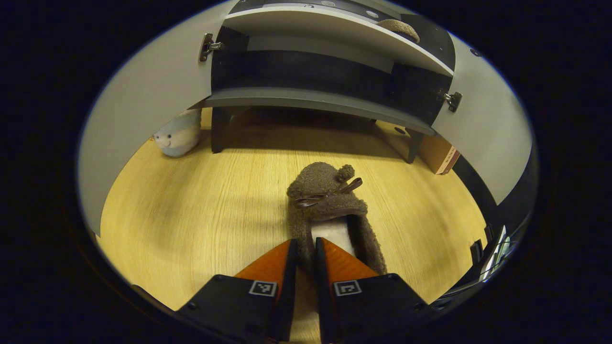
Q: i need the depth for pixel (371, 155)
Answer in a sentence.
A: The camera is 35.1 cm from pixel (371, 155).
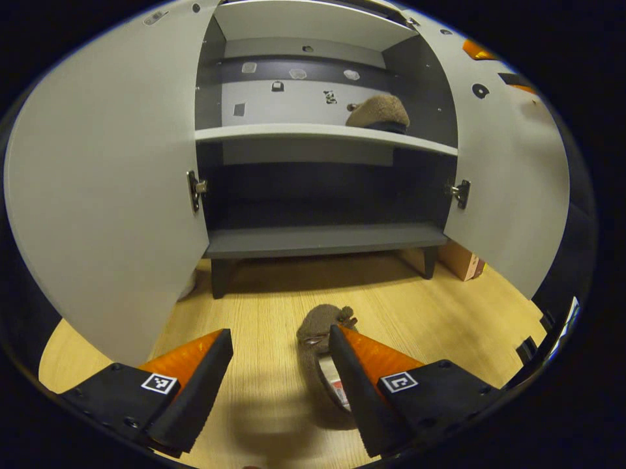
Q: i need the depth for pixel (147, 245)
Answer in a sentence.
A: The camera is 14.6 cm from pixel (147, 245).
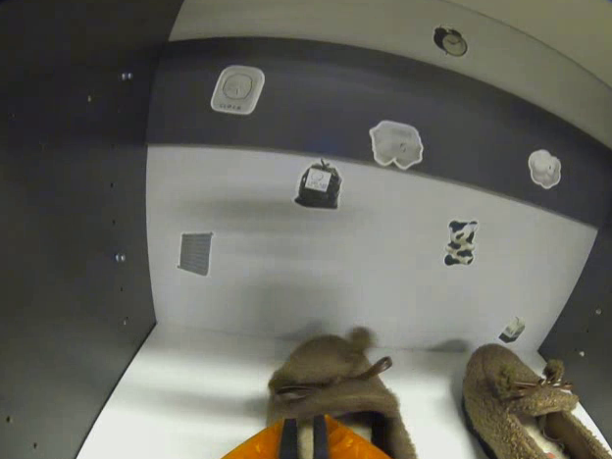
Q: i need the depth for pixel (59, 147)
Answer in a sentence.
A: The camera is 13.1 cm from pixel (59, 147).
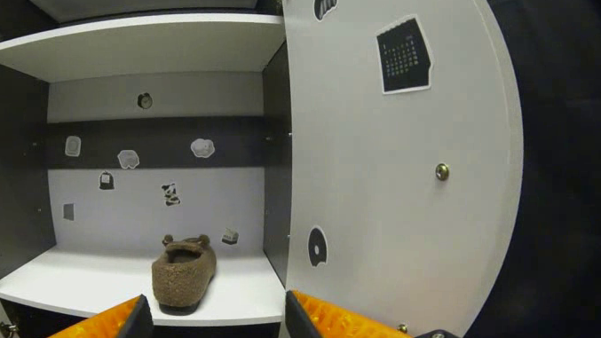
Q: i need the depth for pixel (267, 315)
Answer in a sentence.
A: The camera is 35.5 cm from pixel (267, 315).
